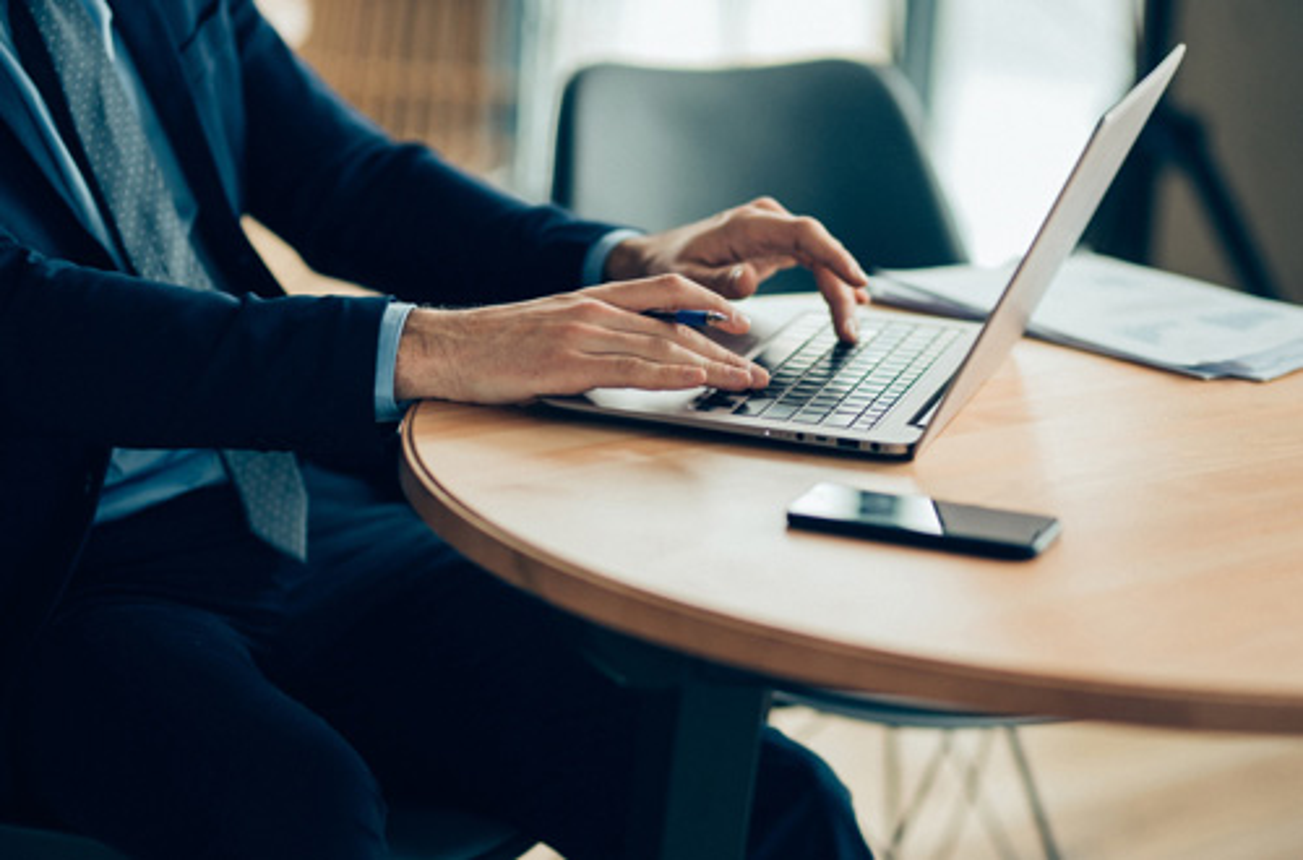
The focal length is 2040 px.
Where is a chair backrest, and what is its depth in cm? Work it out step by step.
Position in the image: (757, 155)
Opposite edges: (558, 123), (934, 181)
Span in the image = sqrt((934 - 558)^2 + (181 - 123)^2) = 380 px
Physical span ≈ 34.1 cm
Distance from the camera = focal length * physical span / span in the image = 2040 * 34.1 / 380 = 183.1 cm
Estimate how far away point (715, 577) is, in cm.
91.1
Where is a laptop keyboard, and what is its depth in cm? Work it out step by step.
Position in the image: (837, 373)
Opposite edges: (697, 407), (957, 334)
Span in the image = sqrt((957 - 697)^2 + (407 - 334)^2) = 270 px
Physical span ≈ 15.9 cm
Distance from the camera = focal length * physical span / span in the image = 2040 * 15.9 / 270 = 120.1 cm
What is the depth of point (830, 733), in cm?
222.1
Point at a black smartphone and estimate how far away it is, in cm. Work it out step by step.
Position in the image: (923, 522)
Opposite edges: (788, 509), (1054, 538)
Span in the image = sqrt((1054 - 788)^2 + (538 - 509)^2) = 268 px
Physical span ≈ 12.6 cm
Distance from the camera = focal length * physical span / span in the image = 2040 * 12.6 / 268 = 95.9 cm
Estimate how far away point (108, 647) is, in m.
1.127
